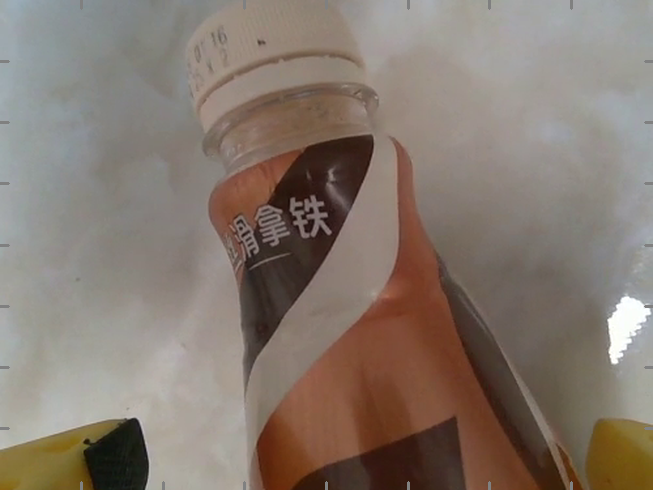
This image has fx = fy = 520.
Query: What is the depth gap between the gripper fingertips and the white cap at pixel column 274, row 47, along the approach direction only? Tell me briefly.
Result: 1.7 cm ahead.
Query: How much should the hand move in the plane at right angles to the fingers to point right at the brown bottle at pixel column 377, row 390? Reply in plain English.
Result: 0.1 cm right and 2.6 cm up to line up with the brown bottle at pixel column 377, row 390.
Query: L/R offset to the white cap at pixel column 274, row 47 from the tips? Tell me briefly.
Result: That's 1.4 cm left.
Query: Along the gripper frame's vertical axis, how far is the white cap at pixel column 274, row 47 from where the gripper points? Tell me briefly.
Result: 6.6 cm up.
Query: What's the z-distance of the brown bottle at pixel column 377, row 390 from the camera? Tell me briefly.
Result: The depth is 6.8 cm.
